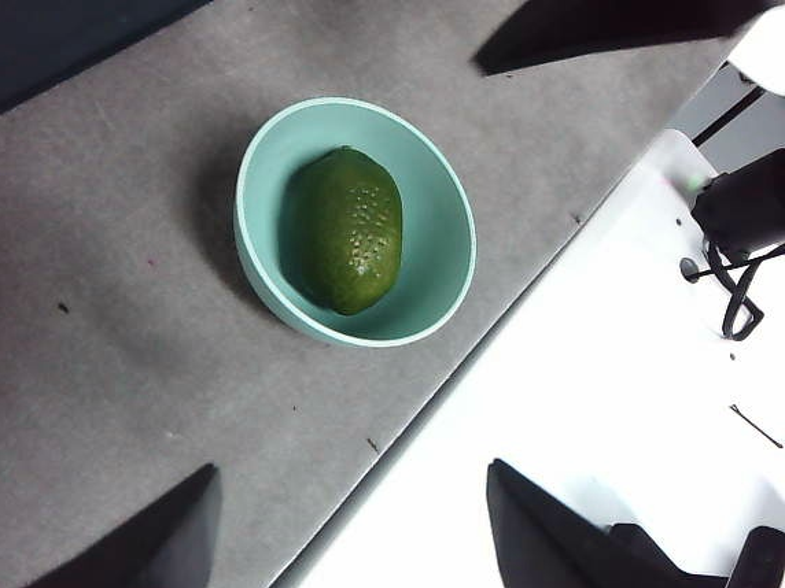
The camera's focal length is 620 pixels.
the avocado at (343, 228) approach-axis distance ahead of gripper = 0.177 m
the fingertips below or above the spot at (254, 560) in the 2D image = above
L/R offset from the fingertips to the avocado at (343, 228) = left 0.007 m
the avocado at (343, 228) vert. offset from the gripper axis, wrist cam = up 0.015 m
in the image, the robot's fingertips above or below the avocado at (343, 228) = below
